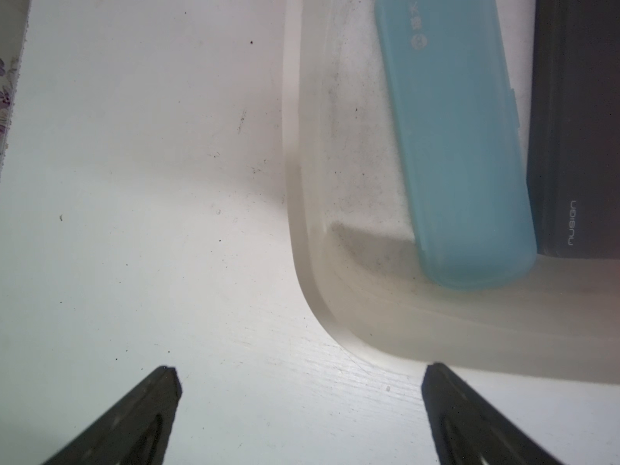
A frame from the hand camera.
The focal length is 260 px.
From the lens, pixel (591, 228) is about 18.0 centimetres away.
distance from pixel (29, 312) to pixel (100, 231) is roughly 9.2 centimetres
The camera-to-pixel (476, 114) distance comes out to 18.3 centimetres.
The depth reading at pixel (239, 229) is 20.6 centimetres.
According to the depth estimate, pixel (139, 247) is 20.8 centimetres from the camera.
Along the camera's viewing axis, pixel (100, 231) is 20.9 centimetres out.
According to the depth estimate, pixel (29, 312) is 21.3 centimetres from the camera.
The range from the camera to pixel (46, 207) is 20.9 centimetres.
